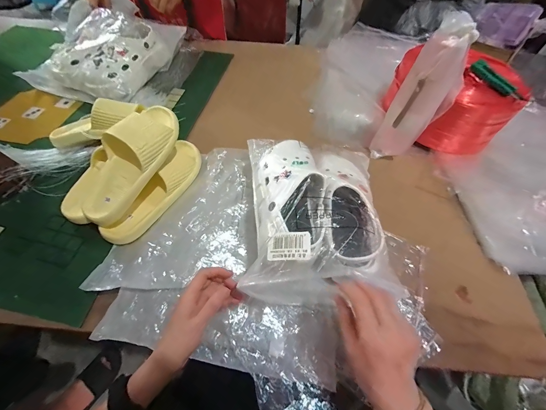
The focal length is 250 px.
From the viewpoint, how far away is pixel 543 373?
1.169ft

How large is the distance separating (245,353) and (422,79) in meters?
0.549

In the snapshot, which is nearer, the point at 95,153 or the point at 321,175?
the point at 321,175

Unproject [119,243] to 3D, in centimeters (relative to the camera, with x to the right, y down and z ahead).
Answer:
(-28.4, 7.2, 45.6)

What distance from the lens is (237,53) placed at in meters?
0.829

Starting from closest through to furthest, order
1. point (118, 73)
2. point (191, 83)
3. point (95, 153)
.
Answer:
point (95, 153), point (118, 73), point (191, 83)

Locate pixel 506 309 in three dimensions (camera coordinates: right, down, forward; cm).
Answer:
(38.4, 17.1, 40.4)

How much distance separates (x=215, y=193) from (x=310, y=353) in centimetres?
33.1

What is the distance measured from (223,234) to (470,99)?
59.6 centimetres

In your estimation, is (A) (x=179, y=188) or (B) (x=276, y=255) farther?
(A) (x=179, y=188)

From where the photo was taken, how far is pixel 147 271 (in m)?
0.408

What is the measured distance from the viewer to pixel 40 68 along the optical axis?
665mm

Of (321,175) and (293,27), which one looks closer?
(321,175)

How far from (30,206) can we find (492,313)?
86.9 centimetres

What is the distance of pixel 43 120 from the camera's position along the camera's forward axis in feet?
2.187

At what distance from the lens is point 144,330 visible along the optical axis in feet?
1.266

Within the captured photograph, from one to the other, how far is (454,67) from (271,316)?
51.6cm

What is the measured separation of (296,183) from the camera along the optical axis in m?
0.393

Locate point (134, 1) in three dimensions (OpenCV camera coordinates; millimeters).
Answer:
(-456, -670, 807)

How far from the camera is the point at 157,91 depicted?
0.687 meters

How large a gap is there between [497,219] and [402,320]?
0.345m

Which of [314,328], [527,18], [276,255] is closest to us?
[276,255]

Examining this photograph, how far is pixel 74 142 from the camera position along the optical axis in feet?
1.822
